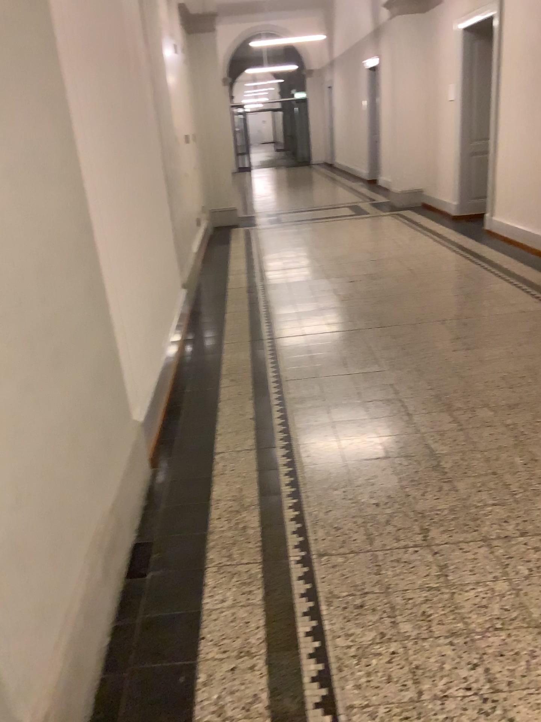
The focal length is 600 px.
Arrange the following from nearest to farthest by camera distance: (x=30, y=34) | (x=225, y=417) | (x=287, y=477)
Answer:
(x=30, y=34) < (x=287, y=477) < (x=225, y=417)

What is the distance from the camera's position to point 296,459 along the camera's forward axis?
9.07 ft

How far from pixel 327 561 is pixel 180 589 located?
51 cm

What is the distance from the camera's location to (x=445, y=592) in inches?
75.6

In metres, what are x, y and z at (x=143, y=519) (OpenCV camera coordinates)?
(-0.50, 0.66, 2.39)

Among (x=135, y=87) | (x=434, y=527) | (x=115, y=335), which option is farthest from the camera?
(x=135, y=87)

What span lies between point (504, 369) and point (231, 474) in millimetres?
1773

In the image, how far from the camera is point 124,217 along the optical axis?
3.00 metres

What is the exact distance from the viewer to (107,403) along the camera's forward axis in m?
2.23

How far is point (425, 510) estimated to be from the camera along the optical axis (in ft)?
7.66

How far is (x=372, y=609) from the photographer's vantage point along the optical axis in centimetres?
188

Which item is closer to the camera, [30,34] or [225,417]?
[30,34]

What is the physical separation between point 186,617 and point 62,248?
1229 mm

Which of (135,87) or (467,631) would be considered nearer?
(467,631)

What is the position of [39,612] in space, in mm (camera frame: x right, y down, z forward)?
(-547, 616, 1428)

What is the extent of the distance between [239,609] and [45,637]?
0.70 metres

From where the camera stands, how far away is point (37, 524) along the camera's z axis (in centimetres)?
146

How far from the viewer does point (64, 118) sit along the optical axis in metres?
1.96

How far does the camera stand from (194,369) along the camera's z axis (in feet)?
12.9

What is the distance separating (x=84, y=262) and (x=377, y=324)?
8.81 feet

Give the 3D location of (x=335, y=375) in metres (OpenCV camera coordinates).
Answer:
(0.40, 0.13, 3.63)

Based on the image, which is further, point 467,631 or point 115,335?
point 115,335

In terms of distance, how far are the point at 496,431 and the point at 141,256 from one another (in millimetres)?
2061
